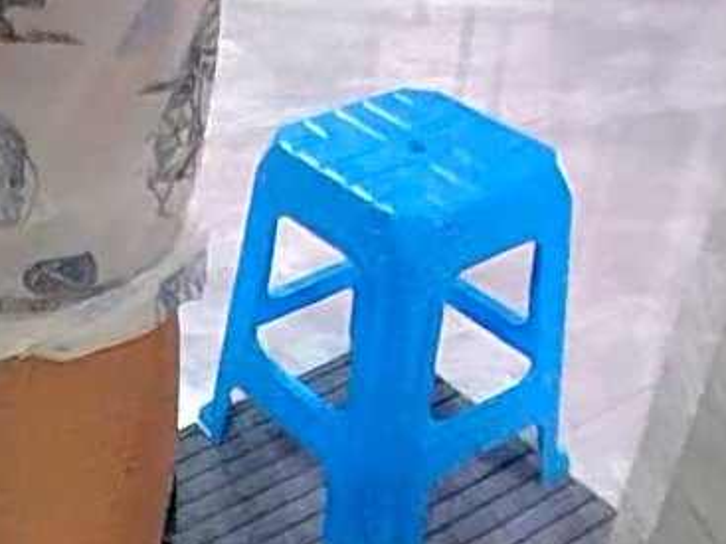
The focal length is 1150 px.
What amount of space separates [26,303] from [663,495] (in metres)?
0.275

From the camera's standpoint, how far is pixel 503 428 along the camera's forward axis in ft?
5.151

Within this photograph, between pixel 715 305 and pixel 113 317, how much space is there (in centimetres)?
22.1

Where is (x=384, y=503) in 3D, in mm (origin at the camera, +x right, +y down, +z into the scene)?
(24, 281, 1402)

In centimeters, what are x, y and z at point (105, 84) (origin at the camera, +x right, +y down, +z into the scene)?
(-7.3, -5.3, 32.0)

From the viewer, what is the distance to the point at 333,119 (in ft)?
4.777

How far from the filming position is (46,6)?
30.0cm

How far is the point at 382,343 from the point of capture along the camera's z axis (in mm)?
1433

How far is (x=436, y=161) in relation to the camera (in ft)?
4.639

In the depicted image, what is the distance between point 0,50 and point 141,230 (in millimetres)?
86

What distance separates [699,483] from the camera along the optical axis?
0.473 meters

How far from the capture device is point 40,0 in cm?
29.9

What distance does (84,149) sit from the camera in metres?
0.333

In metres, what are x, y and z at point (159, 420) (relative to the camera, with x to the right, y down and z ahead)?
(-0.077, 0.056, 0.429)

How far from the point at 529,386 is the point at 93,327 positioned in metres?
1.193

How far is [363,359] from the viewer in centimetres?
143.7
